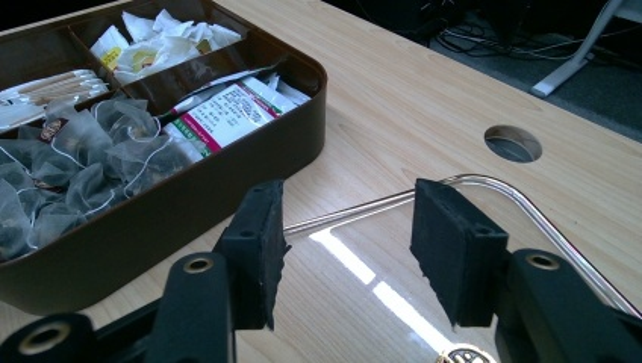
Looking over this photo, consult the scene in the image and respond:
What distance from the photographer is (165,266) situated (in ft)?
0.71

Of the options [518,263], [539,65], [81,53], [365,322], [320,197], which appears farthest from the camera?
[539,65]

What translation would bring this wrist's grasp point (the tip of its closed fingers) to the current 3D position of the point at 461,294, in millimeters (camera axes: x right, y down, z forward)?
(23, 19, -38)

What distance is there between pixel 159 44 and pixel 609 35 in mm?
2204

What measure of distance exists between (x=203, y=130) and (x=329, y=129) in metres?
0.12

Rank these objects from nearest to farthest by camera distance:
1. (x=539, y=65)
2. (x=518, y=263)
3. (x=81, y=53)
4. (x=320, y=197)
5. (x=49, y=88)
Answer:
(x=518, y=263), (x=320, y=197), (x=49, y=88), (x=81, y=53), (x=539, y=65)

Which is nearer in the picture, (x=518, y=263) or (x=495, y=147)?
(x=518, y=263)

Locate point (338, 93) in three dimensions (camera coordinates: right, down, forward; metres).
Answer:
(0.019, -0.093, 0.345)

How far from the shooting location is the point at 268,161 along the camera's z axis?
235mm

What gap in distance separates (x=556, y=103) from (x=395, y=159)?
5.049 ft

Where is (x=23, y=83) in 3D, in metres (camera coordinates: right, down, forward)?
(-0.281, -0.092, 0.309)

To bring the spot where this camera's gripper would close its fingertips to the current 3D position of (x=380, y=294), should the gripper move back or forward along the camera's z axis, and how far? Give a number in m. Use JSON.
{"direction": "forward", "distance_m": 0.095}

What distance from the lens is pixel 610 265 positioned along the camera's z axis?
221mm

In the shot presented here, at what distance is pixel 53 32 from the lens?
306 millimetres

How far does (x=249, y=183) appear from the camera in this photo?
0.770 feet

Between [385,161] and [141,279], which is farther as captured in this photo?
[385,161]

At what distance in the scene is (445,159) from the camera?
28.4 centimetres

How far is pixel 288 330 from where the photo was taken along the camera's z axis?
193mm

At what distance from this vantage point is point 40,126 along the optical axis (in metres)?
0.23

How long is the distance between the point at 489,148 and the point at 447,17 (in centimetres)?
179.6

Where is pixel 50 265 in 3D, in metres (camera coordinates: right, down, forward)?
(-0.134, 0.042, 0.162)

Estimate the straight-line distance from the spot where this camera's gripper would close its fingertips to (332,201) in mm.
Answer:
142

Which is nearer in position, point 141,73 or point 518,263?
point 518,263

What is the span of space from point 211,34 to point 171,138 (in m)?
0.17

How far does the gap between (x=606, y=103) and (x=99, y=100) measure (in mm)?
1876

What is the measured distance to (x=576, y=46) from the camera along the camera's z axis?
1.71 m

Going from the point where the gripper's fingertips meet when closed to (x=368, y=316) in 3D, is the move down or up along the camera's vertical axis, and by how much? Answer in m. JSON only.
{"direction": "down", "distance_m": 0.075}
